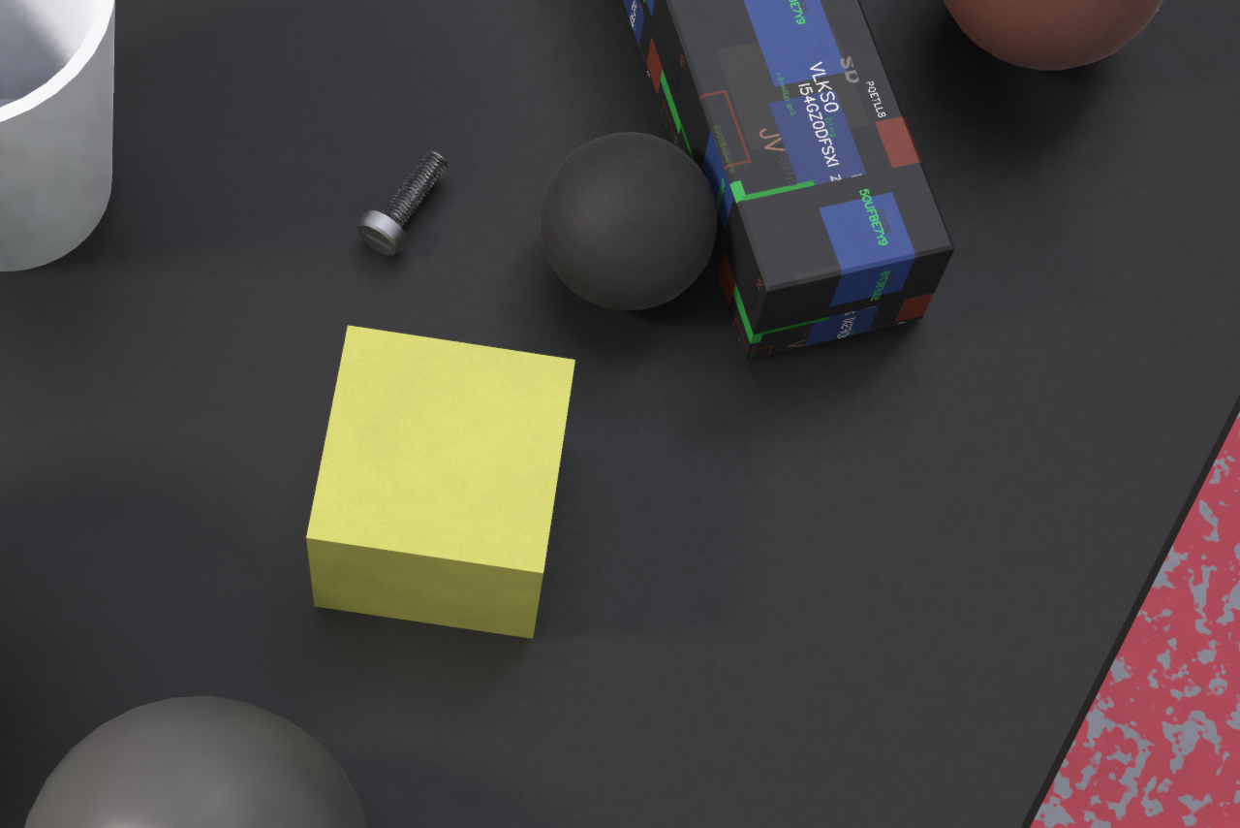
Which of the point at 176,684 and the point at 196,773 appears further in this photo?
the point at 176,684

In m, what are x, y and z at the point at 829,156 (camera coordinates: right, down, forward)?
(0.046, -0.057, 0.506)

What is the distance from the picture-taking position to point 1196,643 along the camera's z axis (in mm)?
1227

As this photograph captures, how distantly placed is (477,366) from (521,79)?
105 mm

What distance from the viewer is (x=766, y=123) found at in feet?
1.667

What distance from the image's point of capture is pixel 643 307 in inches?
20.16

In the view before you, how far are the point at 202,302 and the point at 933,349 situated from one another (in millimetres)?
168

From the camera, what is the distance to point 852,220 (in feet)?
1.641

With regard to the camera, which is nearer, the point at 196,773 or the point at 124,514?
the point at 196,773

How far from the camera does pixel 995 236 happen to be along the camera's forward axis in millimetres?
544

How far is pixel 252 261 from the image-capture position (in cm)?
52.5

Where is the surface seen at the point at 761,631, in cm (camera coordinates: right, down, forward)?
(3.1, 4.7, 50.0)

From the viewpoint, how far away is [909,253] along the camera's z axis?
19.62 inches

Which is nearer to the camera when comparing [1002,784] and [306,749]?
[306,749]

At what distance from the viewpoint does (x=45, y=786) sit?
427 millimetres

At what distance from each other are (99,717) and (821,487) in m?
0.165

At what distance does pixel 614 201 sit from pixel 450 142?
0.208ft
